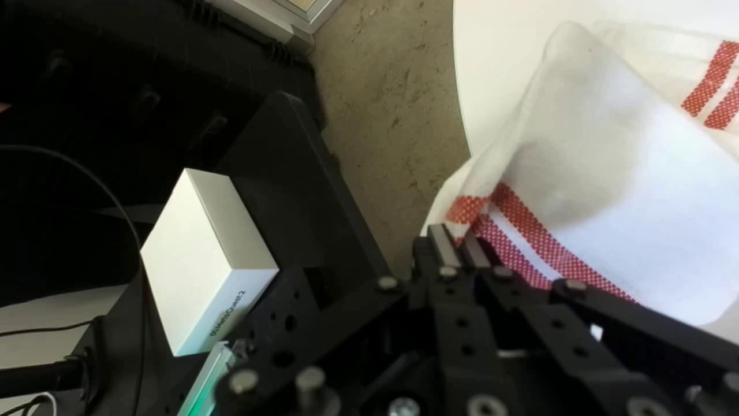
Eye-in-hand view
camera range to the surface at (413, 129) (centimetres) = 138
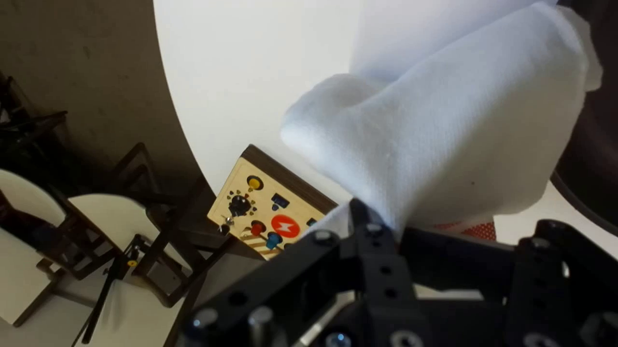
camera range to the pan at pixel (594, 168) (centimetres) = 29
